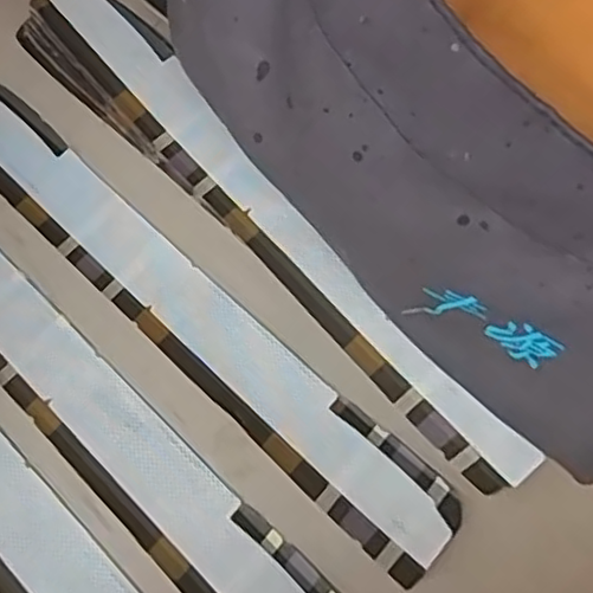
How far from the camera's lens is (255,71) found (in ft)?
0.691

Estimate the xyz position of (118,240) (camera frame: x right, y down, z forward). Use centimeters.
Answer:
(-7.4, -2.3, 29.0)

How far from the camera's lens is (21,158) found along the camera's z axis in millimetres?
290

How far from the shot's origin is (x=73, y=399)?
10.63 inches

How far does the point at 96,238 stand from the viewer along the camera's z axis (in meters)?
0.289

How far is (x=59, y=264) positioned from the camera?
284 mm

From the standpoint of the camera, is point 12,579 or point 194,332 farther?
point 194,332

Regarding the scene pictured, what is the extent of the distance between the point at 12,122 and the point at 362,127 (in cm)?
18.2

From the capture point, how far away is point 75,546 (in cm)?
25.8

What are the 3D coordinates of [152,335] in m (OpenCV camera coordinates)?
(-0.058, 0.015, 0.283)

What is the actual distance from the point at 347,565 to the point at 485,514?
5.2 centimetres

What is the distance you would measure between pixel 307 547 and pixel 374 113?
0.162m

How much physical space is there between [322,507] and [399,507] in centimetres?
2.7

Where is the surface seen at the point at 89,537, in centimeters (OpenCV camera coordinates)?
(-7.5, 8.4, 26.1)

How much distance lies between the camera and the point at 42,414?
10.52 inches

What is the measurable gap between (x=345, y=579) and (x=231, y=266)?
0.390ft

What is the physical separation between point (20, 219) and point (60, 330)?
0.050m

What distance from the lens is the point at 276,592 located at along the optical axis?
0.862 ft

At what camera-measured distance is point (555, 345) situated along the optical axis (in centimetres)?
21.5
